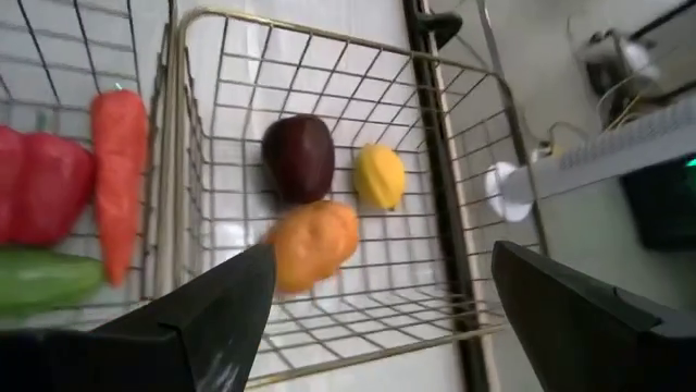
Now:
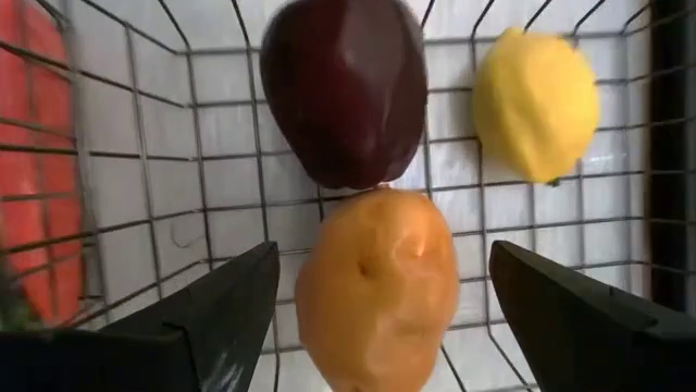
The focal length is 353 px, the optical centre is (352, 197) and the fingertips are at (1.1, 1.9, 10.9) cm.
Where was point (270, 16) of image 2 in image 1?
[266, 125]
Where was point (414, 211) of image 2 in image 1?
[337, 207]
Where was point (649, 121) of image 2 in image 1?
[432, 190]
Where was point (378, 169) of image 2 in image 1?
[313, 195]
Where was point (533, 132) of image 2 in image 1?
[380, 184]
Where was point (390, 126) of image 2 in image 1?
[321, 176]
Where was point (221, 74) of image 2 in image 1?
[227, 150]
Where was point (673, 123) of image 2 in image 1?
[441, 189]
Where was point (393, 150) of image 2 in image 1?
[321, 187]
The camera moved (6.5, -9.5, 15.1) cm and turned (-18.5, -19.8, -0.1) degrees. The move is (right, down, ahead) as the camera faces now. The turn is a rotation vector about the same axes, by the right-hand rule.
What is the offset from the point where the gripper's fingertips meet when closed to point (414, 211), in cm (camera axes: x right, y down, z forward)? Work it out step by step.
Same point in image 1: (337, 207)
Lens distortion: small
Corrected for the turn = (337, 207) rotated by (18.5, 19.8, 0.1) degrees = (466, 86)
Parallax in y = 86 - 211 = -125 px
Pixels from centre = 86 - 197 = -111 px
Depth = (focal length × move down - pixels from centre × move ahead) / parallax = (353 × (-9.5) - (-111) × 15.1) / (-125) = (-3353.5 - (-1676.1)) / (-125) = -1677.4 / (-125) = 13.4 cm
Right of the camera = (x - centre x) × depth / focal length = (414 - 352) × 13.4 / 353 = 2.4 cm
Down from the camera = (y - centre y) × depth / focal length = (211 - 197) × 13.4 / 353 = 0.5 cm
From the fingertips = (right, down, depth) - fingertips = (2.4, 0.5, 13.4) - (1.1, 1.9, 10.9) = (1.3, -1.4, 2.5) cm
Between the fingers? no
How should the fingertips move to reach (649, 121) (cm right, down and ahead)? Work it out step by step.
Same point in image 1: (432, 190)
Lens distortion: small
Corrected for the turn = (432, 190) rotated by (18.5, 19.8, 0.1) degrees = (590, 59)
Parallax in y = 59 - 121 = -62 px
Pixels from centre = 59 - 197 = -138 px
Depth = (focal length × move down - pixels from centre × move ahead) / parallax = (353 × (-9.5) - (-138) × 15.1) / (-62) = (-3353.5 - (-2083.8)) / (-62) = -1269.7 / (-62) = 20.5 cm
Right of the camera ≈ 17.6 cm
Down from the camera ≈ -4.5 cm
From the fingertips = (right, down, depth) - fingertips = (17.6, -4.5, 20.5) - (1.1, 1.9, 10.9) = (16.5, -6.4, 9.6) cm
Between the fingers? no
